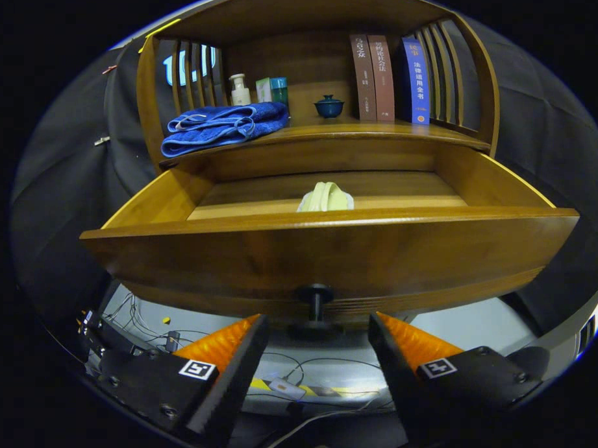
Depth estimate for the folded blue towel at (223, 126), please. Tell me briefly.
Roughly 10.1 inches from the viewpoint.
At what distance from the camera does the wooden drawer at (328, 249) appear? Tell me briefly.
Approximately 4.2 inches.
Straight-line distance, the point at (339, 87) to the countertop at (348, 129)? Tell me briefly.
13.4 inches or so.
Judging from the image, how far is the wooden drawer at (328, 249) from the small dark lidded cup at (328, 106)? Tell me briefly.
Straight line: 17.1 inches.
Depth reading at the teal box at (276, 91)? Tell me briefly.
Looks like 15.5 inches.
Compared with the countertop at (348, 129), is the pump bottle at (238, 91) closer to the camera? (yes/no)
No
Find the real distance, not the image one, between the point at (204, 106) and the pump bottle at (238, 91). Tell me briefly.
About 3.5 inches, straight-line.
